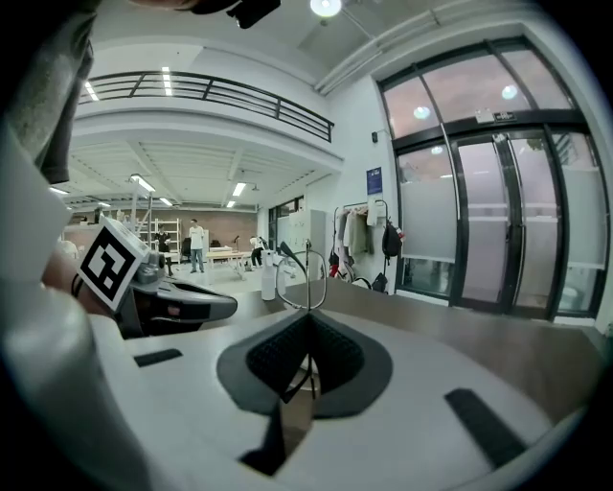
Next: the point at 200,151 or the point at 191,164, which is closer to the camera? Answer in JSON.
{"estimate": "point at 200,151"}
Could you estimate how far the point at 248,224 is from the camera (m)? A rough figure will do. Answer in JSON.
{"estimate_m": 6.5}
The point at 309,172 and the point at 420,244: which is further from the camera? Answer in JSON.
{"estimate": "point at 309,172"}
Range to the point at 431,223 (m)? A rough figure will do. Answer in JSON.
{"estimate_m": 1.7}
How far away does the point at 245,270 sit from the point where this was shot (m)? A rough figure will do. Answer in JSON.
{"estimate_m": 4.7}
How far off is the point at 431,223 from the point at 248,224 (m)? A rough figure will do. Answer in JSON.
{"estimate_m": 6.7}
